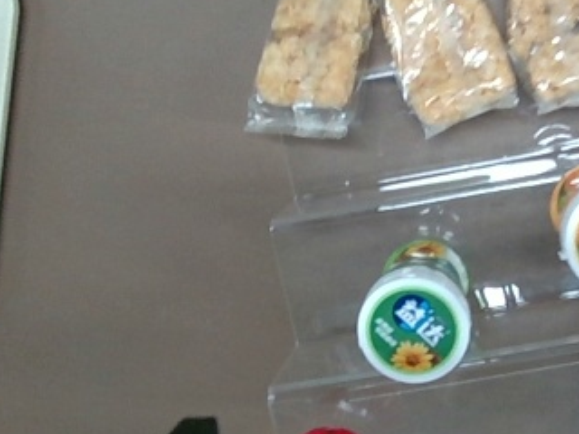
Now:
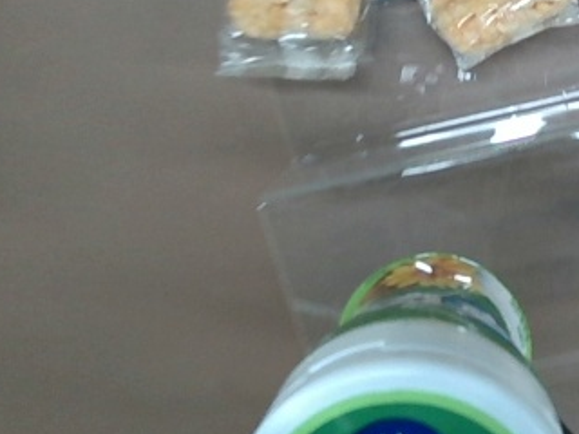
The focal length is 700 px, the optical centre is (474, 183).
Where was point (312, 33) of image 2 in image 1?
[316, 103]
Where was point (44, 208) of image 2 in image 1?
[91, 228]
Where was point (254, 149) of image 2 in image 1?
[263, 189]
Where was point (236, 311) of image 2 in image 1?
[238, 319]
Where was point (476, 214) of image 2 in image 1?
hidden
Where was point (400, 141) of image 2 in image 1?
[378, 187]
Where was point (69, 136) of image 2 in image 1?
[118, 172]
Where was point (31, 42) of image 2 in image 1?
[96, 97]
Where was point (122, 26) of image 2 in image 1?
[168, 89]
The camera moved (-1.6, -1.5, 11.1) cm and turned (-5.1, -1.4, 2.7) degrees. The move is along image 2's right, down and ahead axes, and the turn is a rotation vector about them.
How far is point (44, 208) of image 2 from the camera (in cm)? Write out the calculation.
In image 1: (91, 228)
Lens distortion: small
With the camera's turn undone = (91, 228) rotated by (5.1, 1.4, -2.7) degrees = (115, 183)
Disparity in x = 115 − 44 = 71 px
Pixels from centre = 115 − 474 = -359 px
Depth = (focal length × move right − pixels from centre × move ahead) ÷ disparity = (700 × (-1.6) − (-359) × 11.1) ÷ 71 = (-1120 − (-3984.9)) ÷ 71 = 2864.9 ÷ 71 = 40.4 cm
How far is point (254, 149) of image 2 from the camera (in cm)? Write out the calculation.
In image 1: (263, 189)
Lens distortion: small
With the camera's turn undone = (263, 189) rotated by (5.1, 1.4, -2.7) degrees = (280, 136)
Disparity in x = 280 − 254 = 26 px
Pixels from centre = 280 − 474 = -194 px
Depth = (focal length × move right − pixels from centre × move ahead) ÷ disparity = (700 × (-1.6) − (-194) × 11.1) ÷ 26 = (-1120 − (-2153.4)) ÷ 26 = 1033.4 ÷ 26 = 39.7 cm
